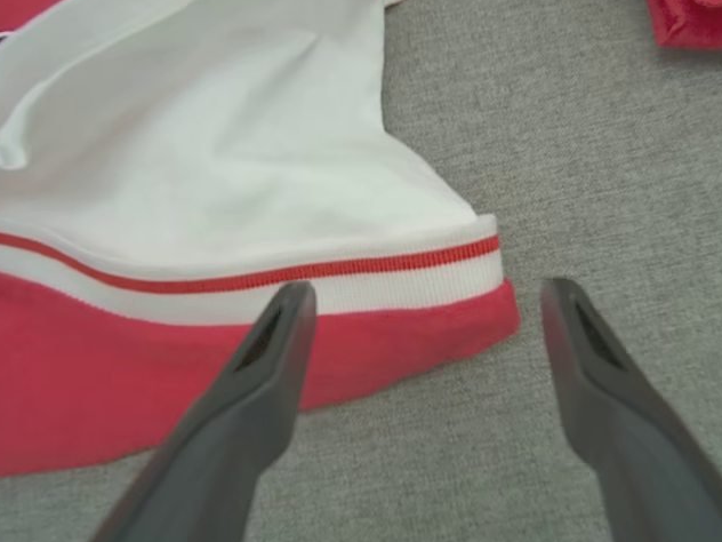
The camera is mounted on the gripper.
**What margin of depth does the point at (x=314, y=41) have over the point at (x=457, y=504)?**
Around 24 mm

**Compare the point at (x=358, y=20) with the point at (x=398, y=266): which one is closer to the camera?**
The point at (x=398, y=266)

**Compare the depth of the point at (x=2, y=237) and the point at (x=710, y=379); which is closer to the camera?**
The point at (x=710, y=379)

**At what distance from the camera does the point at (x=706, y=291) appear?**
Around 137 mm

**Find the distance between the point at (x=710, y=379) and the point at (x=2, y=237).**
Around 185 mm

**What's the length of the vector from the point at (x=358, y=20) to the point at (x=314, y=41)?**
Around 15 mm

